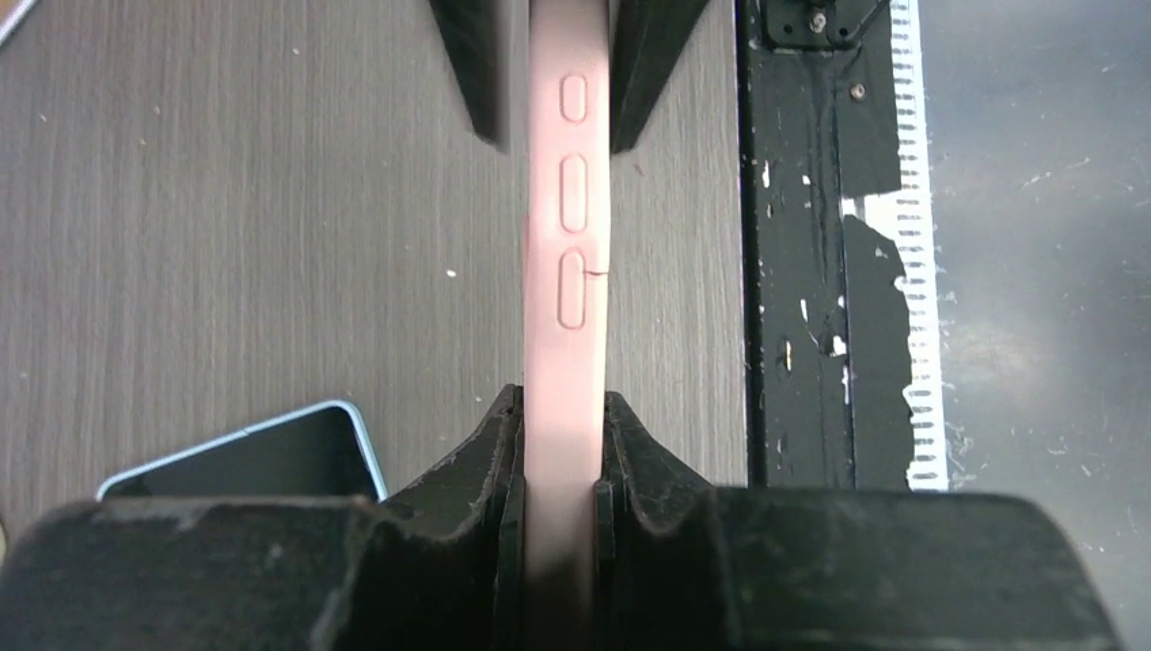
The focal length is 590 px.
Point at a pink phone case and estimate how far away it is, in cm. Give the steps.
Position in the image: (569, 217)
Edge pixels: (526, 322), (606, 324)
Span in the image = √((606 - 526)² + (324 - 322)²) = 80 px
True span ≈ 1.2 cm
Distance from the camera = focal length × true span / span in the image = 590 × 1.2 / 80 = 8.8 cm
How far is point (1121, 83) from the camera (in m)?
0.431
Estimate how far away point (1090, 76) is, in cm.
42.8
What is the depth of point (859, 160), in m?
0.404
